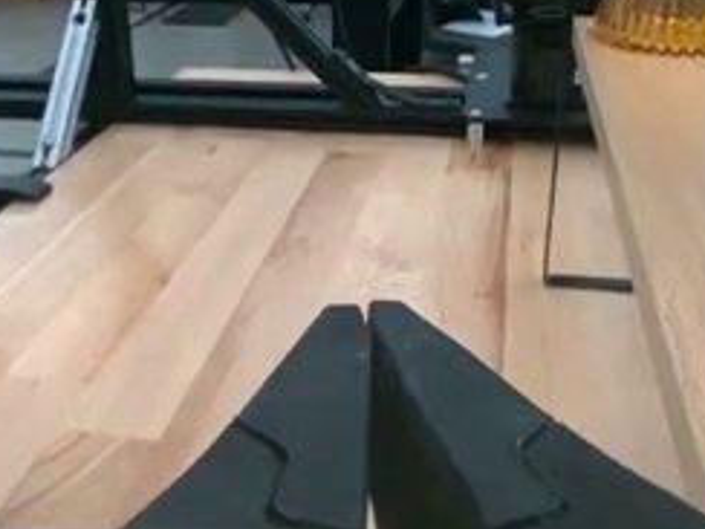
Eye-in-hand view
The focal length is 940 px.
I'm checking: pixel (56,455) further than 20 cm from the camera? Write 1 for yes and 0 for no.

1

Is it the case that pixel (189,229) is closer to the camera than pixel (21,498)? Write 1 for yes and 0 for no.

0

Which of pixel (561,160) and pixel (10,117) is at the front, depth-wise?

pixel (561,160)

